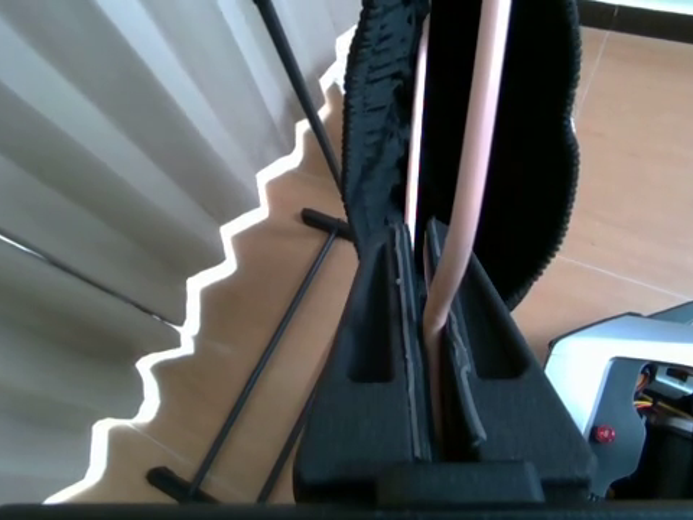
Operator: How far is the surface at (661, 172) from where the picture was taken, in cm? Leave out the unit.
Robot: 114.3
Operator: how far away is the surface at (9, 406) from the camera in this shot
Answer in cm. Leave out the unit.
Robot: 94.0
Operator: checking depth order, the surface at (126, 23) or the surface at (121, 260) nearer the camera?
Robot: surface at (126, 23)
